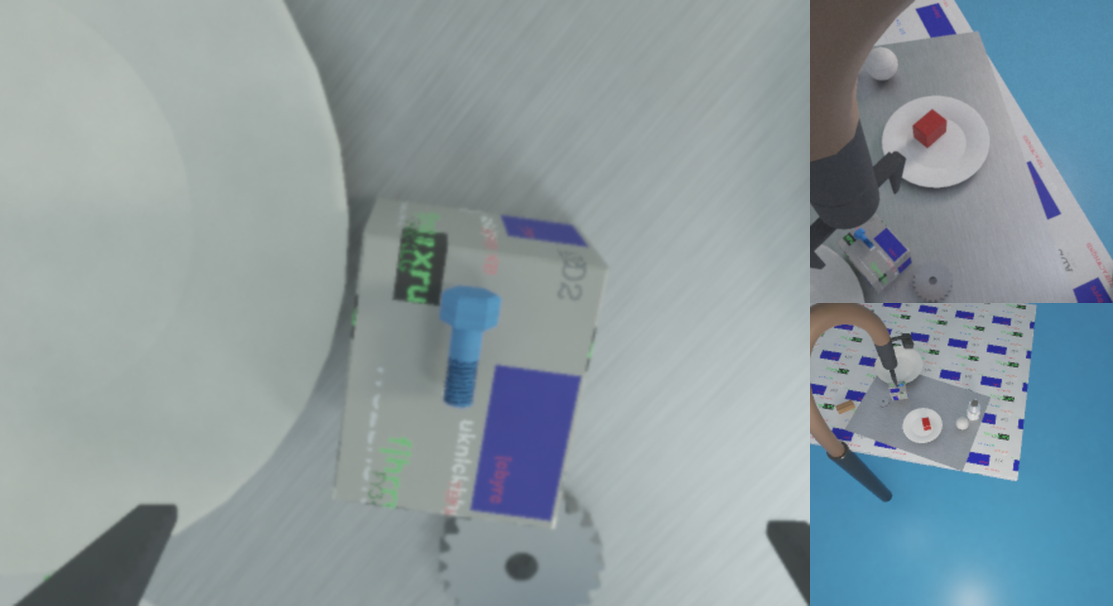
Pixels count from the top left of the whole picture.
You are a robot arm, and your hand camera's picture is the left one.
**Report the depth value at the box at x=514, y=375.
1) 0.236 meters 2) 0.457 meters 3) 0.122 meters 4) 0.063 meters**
1

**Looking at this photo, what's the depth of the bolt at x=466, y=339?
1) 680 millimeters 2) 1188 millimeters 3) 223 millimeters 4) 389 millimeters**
3

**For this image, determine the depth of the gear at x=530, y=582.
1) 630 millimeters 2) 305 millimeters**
2

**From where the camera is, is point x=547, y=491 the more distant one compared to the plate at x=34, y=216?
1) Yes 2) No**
2

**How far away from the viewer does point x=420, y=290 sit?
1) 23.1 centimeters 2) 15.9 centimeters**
1

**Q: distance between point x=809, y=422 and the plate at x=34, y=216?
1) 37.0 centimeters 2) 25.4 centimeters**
2

